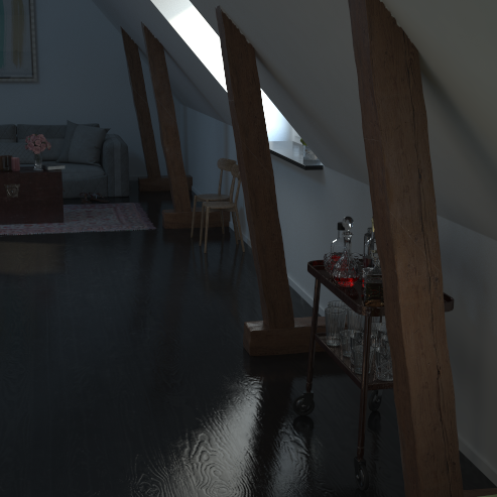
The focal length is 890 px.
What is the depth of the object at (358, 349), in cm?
365.7
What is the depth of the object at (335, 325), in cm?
389.0
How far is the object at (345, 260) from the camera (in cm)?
364.4
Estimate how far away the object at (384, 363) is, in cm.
349.2
